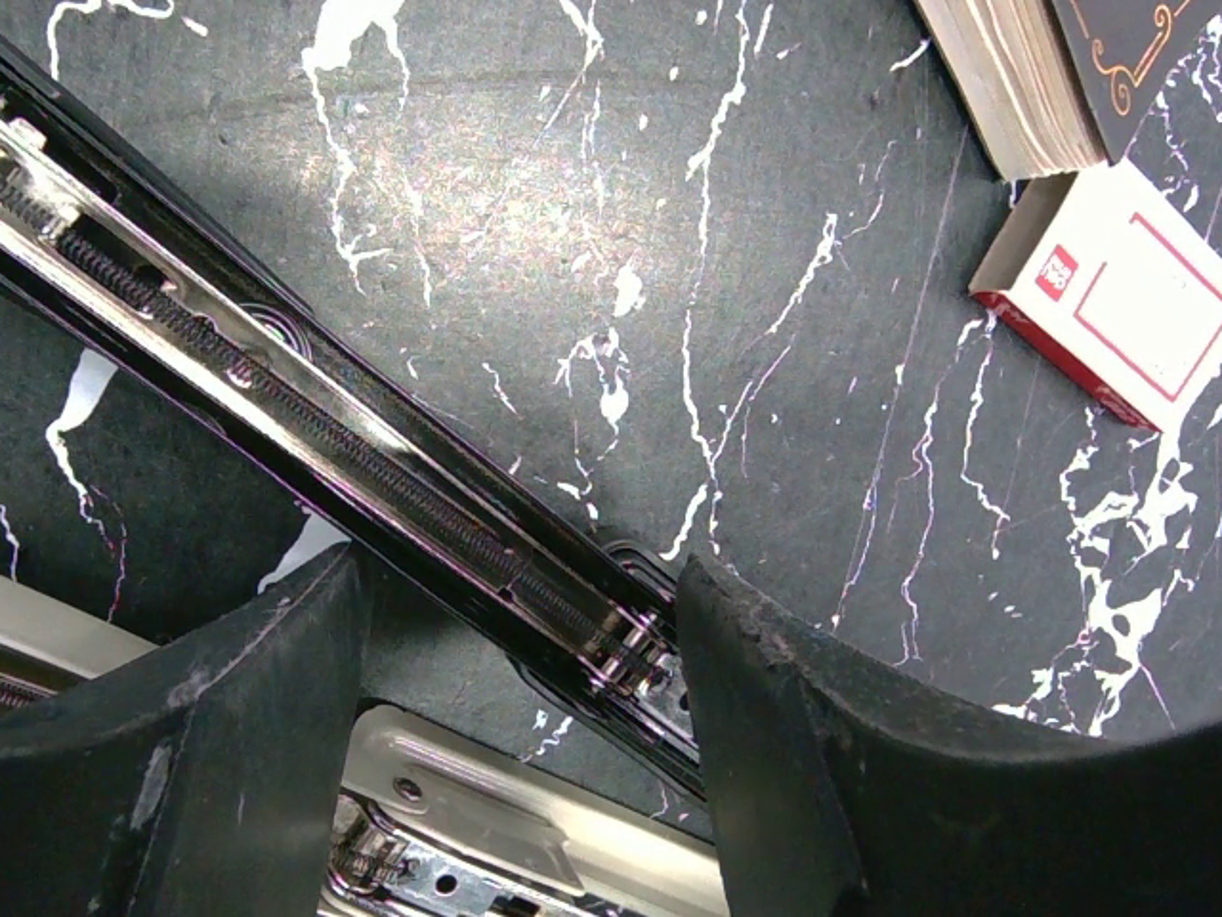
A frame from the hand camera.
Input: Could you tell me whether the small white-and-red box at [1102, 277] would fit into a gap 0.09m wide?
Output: Yes.
